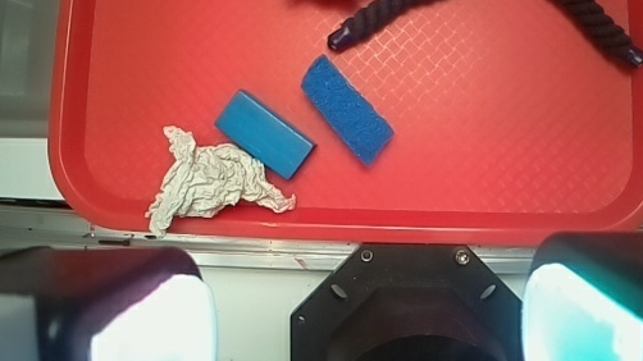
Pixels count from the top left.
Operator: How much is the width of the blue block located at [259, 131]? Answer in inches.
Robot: roughly 1.2in
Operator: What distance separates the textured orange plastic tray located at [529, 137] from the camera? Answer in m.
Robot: Its depth is about 0.280m.
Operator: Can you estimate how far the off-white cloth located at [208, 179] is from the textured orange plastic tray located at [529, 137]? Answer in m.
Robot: That's roughly 0.208m.
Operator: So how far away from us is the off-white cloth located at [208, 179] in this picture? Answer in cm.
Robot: The camera is 25.2cm from the off-white cloth located at [208, 179].
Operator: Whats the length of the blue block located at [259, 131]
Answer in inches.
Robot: It's 2.4in long.
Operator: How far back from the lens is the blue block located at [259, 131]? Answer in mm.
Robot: It's about 271mm away.
